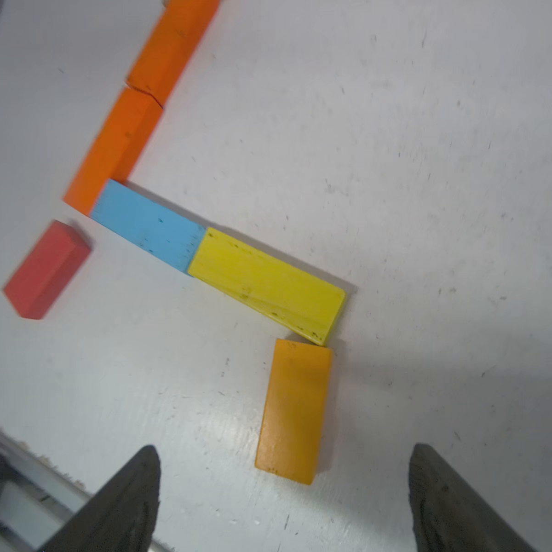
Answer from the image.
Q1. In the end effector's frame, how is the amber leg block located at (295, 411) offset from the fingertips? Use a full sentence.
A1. The hand-frame displacement from the fingertips to the amber leg block located at (295, 411) is 0.009 m to the right, 0.027 m down and 0.045 m forward.

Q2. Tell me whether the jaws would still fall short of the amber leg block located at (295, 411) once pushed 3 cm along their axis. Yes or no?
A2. yes

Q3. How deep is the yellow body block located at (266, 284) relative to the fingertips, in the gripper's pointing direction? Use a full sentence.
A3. Along where the gripper points, the separation between its tips and the yellow body block located at (266, 284) is 0.086 m.

